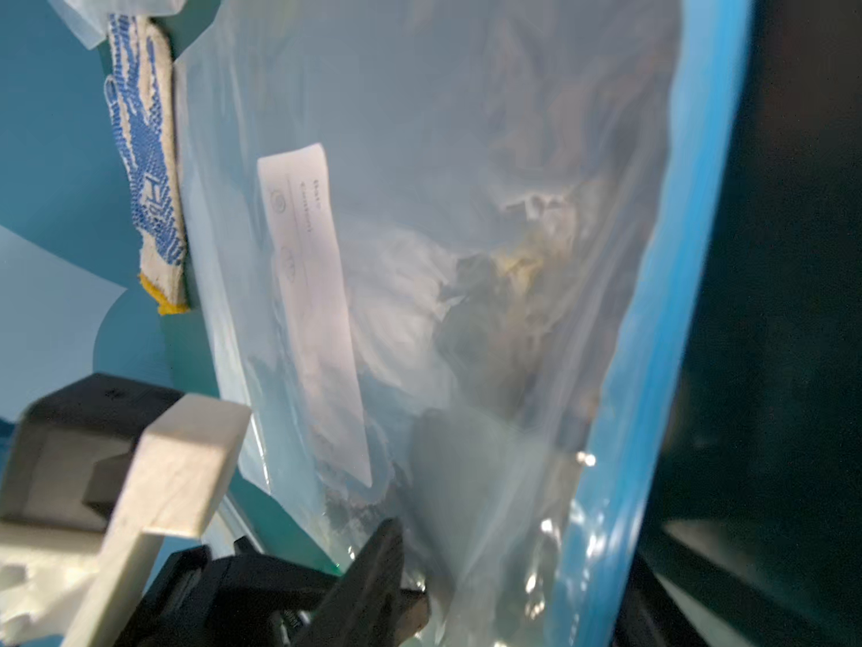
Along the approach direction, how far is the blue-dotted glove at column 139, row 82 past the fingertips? About 9.4 in, forward only.
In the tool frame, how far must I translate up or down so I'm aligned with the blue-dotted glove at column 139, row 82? It's 4.3 in up in the gripper's frame.
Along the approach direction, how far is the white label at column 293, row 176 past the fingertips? About 3.7 in, forward only.
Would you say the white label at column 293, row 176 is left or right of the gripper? Left, that's it.
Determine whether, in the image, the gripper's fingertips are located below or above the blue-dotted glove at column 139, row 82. In the image, the gripper's fingertips are below the blue-dotted glove at column 139, row 82.
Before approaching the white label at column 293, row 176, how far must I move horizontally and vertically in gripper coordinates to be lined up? Move the gripper 3.0 in left and 2.7 in up.
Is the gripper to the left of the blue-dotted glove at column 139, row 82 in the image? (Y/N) N
